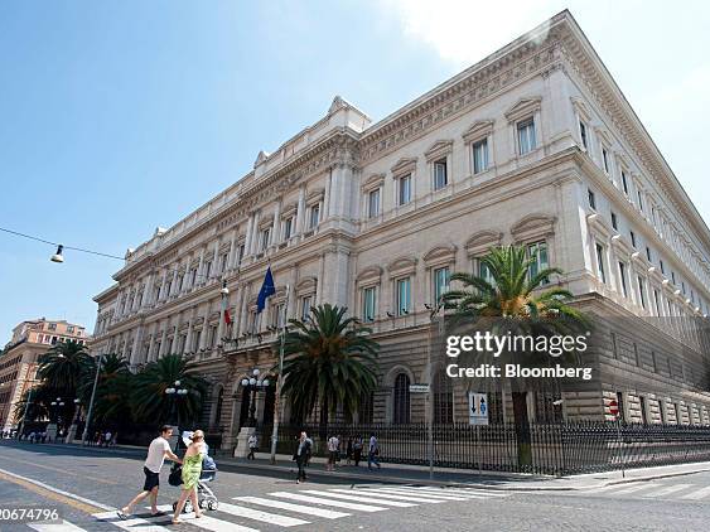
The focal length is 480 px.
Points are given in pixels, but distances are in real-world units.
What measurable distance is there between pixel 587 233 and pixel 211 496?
18.3 metres

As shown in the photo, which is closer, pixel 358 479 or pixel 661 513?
pixel 661 513

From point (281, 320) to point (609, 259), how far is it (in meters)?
20.5

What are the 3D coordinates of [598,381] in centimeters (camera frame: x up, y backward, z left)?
(-437, -1801, -923)

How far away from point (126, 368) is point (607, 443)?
42410 millimetres

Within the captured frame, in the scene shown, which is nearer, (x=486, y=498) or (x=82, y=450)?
(x=486, y=498)

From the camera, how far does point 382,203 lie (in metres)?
30.7

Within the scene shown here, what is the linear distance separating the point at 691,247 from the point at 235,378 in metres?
42.0

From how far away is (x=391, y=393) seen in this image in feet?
83.2

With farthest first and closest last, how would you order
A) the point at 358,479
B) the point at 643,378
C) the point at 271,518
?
the point at 643,378, the point at 358,479, the point at 271,518

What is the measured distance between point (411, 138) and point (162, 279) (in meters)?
34.7

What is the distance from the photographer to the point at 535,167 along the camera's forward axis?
2236 centimetres

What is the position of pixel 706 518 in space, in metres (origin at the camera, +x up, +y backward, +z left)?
(-3.99, -7.47, -5.56)

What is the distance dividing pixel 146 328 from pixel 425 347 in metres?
38.1

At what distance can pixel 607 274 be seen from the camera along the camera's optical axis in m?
21.9

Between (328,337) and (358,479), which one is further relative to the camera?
(328,337)

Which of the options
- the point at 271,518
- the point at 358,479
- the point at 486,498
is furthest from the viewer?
the point at 358,479

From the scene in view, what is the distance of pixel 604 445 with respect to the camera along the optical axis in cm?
1639

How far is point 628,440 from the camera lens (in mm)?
17558

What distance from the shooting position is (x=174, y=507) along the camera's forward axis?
26.4 ft

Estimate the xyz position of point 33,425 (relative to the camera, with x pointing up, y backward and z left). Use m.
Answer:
(-19.38, -58.70, 39.06)

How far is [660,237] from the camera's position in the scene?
3202 centimetres

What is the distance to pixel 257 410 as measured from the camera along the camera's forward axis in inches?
1244
